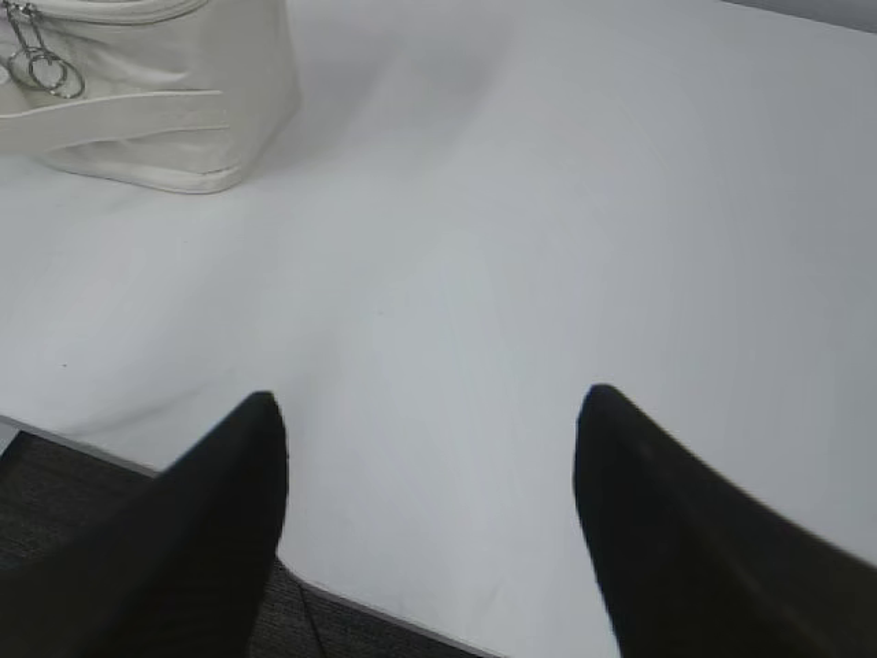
- the pulls seen at (x=41, y=62) side relative to gripper (left/right): left
- distance camera to the pulls seen at (x=41, y=62): 387 mm
- Image up/down needed from the gripper axis for the pulls seen at (x=41, y=62): up
